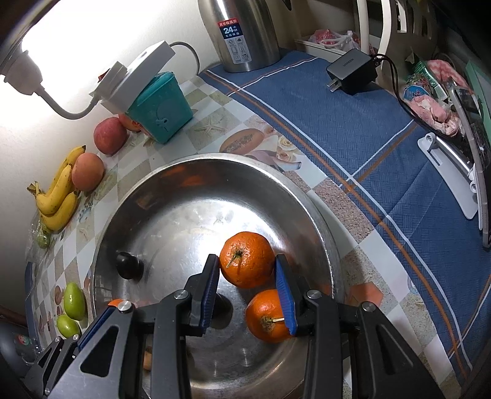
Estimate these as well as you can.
For my lab report, what is the width of the tangerine at (246, 255)?
Options: 2 centimetres | 3 centimetres
=> 3 centimetres
Now find how far the metal plate at (179, 215) is from the teal box at (161, 108).
Options: 29 centimetres | 15 centimetres
=> 15 centimetres
The tangerine at (246, 255) is how far from the camera?
Options: 11 centimetres | 20 centimetres | 3 centimetres | 6 centimetres
=> 11 centimetres
What distance separates the metal plate at (179, 215) from the camera?
Options: 18 centimetres | 28 centimetres
=> 18 centimetres
